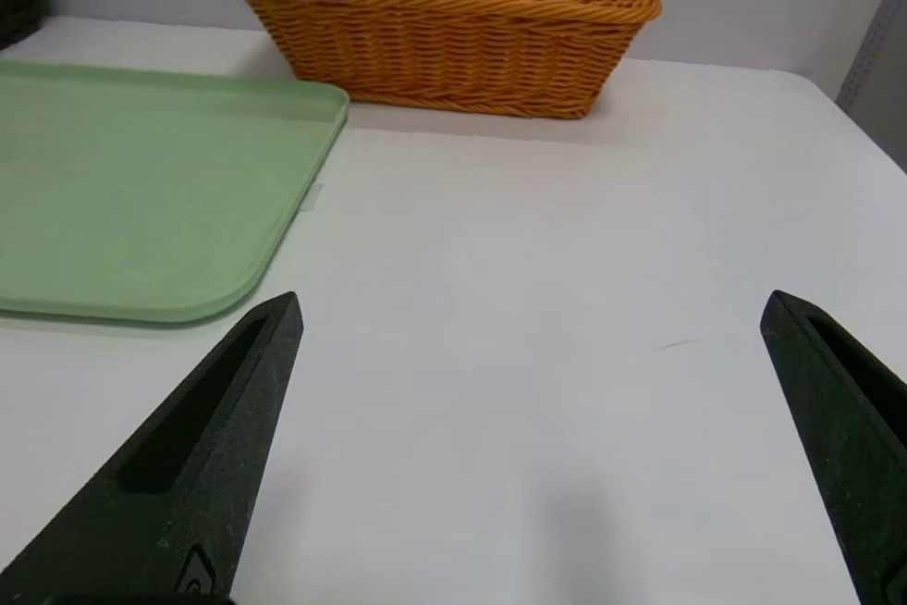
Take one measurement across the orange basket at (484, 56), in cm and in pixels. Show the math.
Actual size ~ 23.4 cm
Edges: (287, 59), (618, 59)
Size in pixels = 618 - 287 = 331 px
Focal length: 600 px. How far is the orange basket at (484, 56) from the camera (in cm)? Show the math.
Distance from the camera = focal length * actual size / size in pixels = 600 * 23.4 / 331 = 42.4 cm
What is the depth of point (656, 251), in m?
0.321
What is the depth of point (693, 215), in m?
0.352
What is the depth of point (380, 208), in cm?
33.8
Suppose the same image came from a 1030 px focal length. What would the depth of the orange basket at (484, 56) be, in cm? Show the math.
Distance from the camera = focal length * actual size / size in pixels = 1030 * 23.4 / 331 = 72.8 cm
